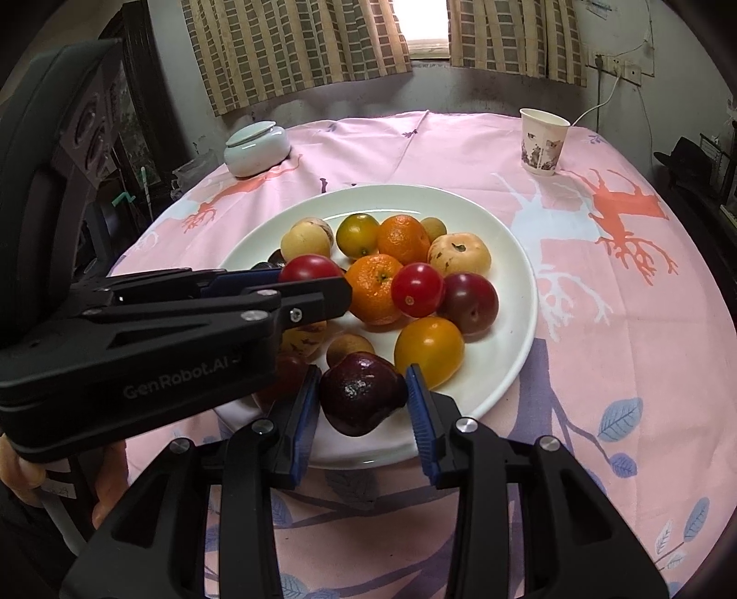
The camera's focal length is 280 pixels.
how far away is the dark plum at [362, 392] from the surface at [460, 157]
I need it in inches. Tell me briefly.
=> Best guess: 15.3 inches.
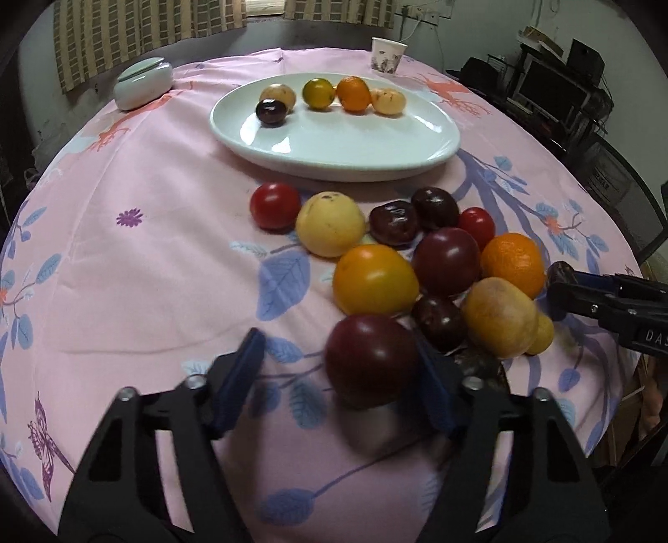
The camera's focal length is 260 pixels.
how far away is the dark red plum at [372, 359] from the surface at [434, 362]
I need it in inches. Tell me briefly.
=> Best guess: 0.9 inches.
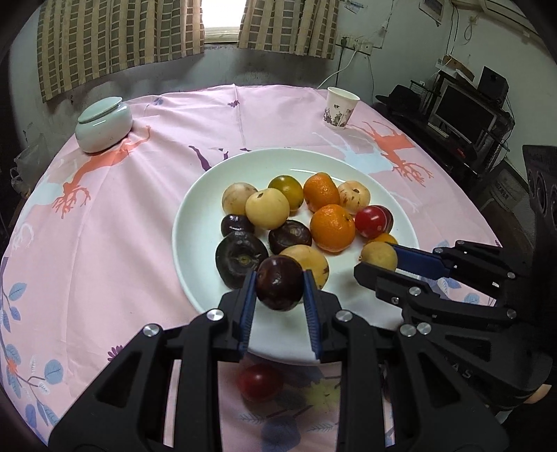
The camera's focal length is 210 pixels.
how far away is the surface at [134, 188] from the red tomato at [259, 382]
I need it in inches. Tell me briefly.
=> Best guess: 10.8 inches.
